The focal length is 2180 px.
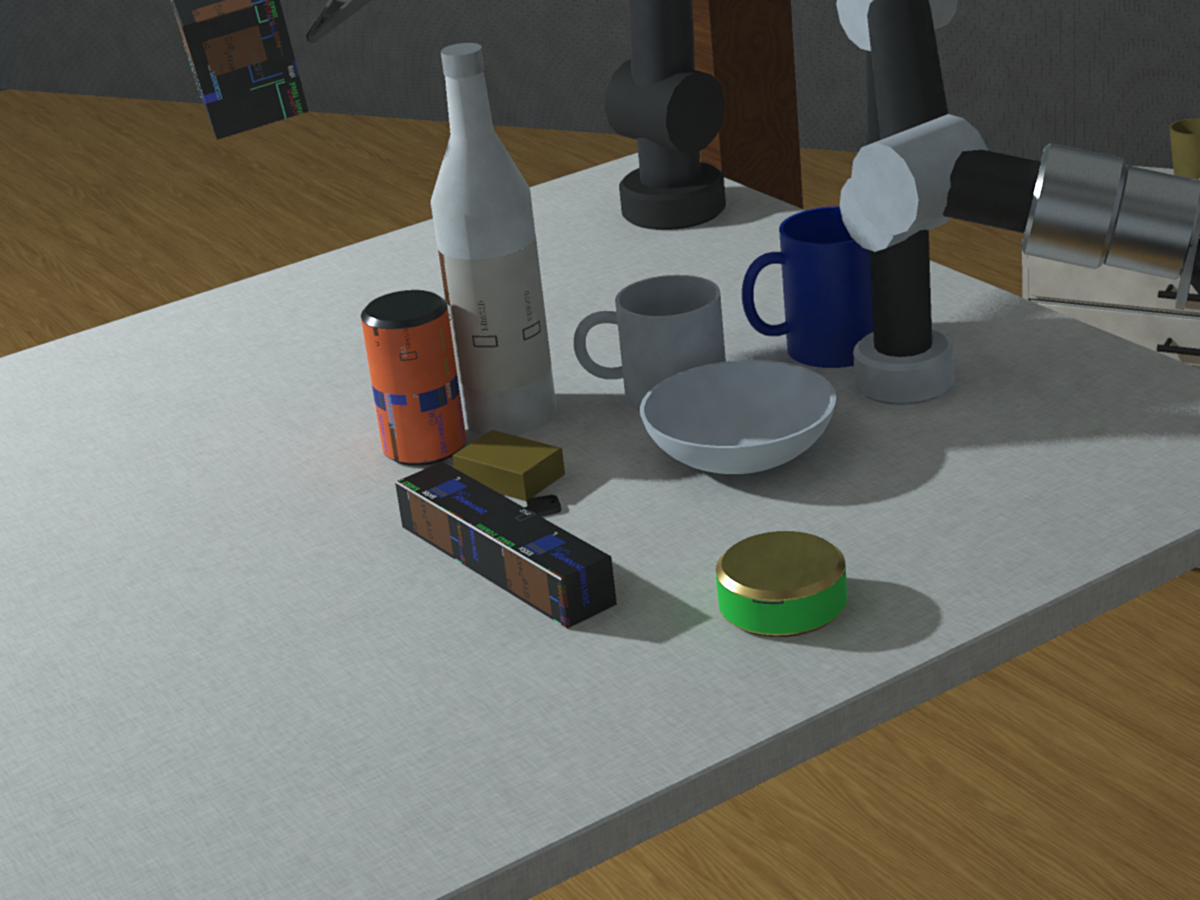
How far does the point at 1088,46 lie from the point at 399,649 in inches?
131.59

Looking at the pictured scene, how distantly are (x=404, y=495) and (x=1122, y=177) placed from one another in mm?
557

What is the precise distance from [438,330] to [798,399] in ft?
0.914

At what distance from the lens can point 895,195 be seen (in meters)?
1.336

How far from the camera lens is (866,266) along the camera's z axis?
172.1cm

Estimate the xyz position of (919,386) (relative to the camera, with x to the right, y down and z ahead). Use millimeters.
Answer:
(245, -49, 1672)

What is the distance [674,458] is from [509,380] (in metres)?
0.145

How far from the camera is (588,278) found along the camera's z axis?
196.9 cm

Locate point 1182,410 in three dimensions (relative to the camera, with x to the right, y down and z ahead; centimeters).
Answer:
(43.6, -3.0, 162.9)

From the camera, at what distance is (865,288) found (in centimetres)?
172.8

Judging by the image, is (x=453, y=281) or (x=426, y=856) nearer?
(x=426, y=856)

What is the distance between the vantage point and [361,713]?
1.377 m

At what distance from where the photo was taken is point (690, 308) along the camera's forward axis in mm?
1748

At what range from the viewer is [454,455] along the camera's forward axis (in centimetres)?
163.2

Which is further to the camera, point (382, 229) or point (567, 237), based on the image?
point (382, 229)

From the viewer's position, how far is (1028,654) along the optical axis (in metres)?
2.974

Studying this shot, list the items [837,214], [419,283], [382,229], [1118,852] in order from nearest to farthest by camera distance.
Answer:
[837,214] → [419,283] → [1118,852] → [382,229]

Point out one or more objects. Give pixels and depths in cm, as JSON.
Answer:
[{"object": "can", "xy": [414, 377], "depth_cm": 163.5}, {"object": "bowl", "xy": [738, 414], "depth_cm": 167.6}]
